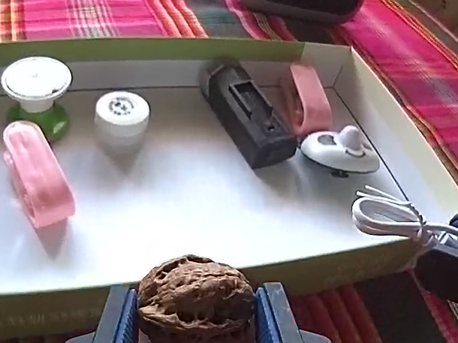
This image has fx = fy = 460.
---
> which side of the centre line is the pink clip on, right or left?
left
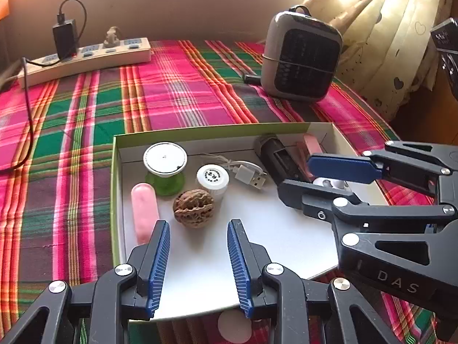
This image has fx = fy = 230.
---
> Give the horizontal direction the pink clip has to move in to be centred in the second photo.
right
